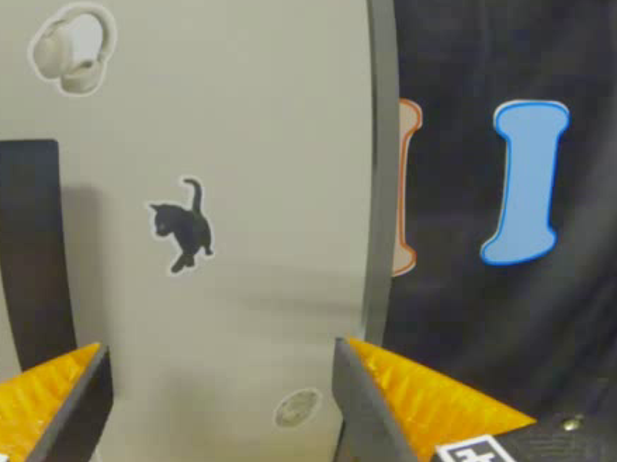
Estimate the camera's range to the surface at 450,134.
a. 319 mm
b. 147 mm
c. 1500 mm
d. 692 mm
d.
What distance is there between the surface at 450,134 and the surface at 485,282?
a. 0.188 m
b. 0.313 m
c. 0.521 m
b.
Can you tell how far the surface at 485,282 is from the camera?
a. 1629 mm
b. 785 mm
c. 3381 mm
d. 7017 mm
b.
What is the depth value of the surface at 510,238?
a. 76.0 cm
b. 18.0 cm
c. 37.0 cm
a.
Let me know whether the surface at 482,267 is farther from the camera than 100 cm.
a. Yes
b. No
b.
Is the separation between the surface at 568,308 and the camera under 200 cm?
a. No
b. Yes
b.
